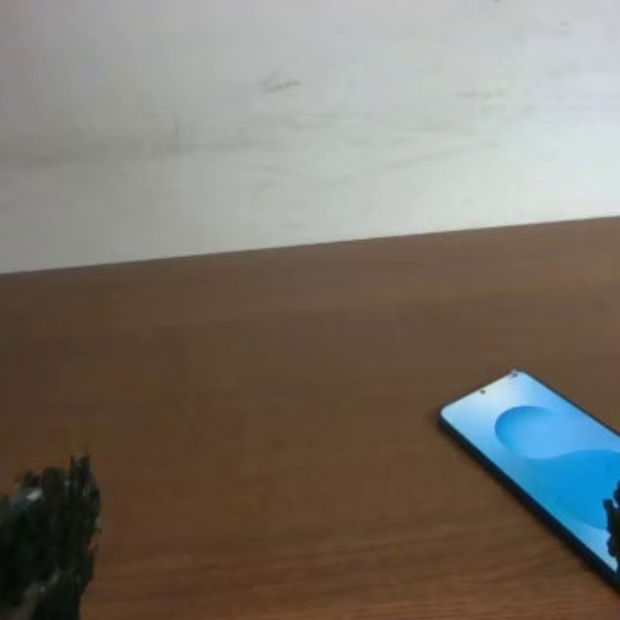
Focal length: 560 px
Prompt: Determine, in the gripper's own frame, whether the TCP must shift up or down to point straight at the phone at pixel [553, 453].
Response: down

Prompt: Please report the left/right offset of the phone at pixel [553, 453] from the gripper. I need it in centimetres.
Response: 10.8 cm right

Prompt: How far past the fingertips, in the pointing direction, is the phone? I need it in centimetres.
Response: 18.0 cm

